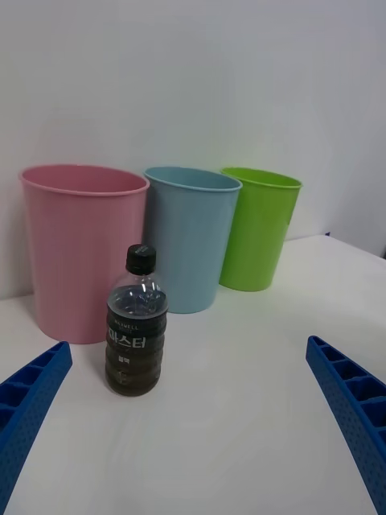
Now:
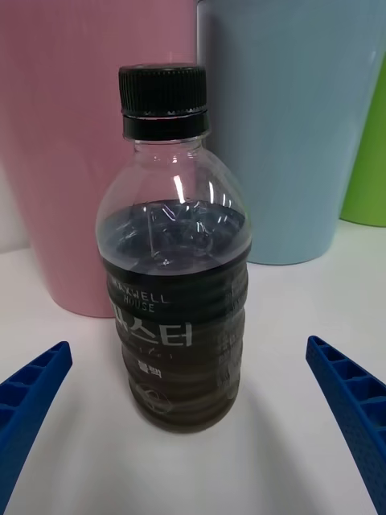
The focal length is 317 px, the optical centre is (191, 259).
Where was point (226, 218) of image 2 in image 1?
[159, 295]
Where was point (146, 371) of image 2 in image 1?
[122, 361]
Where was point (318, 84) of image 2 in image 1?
[202, 226]
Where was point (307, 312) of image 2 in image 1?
[196, 339]
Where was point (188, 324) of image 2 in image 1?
[144, 338]
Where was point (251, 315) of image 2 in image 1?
[166, 341]
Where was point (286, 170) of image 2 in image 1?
[187, 263]
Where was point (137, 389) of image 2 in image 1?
[113, 373]
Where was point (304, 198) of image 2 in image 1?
[196, 277]
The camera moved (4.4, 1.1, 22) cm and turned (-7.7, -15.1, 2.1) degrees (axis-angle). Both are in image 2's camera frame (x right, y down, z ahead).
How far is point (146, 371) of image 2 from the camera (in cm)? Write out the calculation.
In image 1: (122, 361)
Lens distortion: small
Corrected for the turn = (122, 361) rotated by (7.7, 15.1, -2.1) degrees = (210, 315)
Shift in x = 210 - 146 = 64 px
Pixels from centre = 210 - 191 = 19 px
Depth = (focal length · move right - pixels from centre · move ahead) / shift = (317 · 4.4 - 19 · 22) / 64 = (1394.8 - 418) / 64 = 976.8 / 64 = 15.3 cm
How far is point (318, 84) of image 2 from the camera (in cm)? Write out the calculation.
In image 1: (202, 226)
Lens distortion: small
Corrected for the turn = (202, 226) rotated by (7.7, 15.1, -2.1) degrees = (288, 177)
Shift in y = 177 - 84 = 93 px
Pixels from centre = 177 - 259 = -82 px
Depth = (focal length · move down - pixels from centre · move ahead) / shift = (317 · 1.1 - (-82) · 22) / 93 = (348.7 - (-1804)) / 93 = 2152.7 / 93 = 23.1 cm
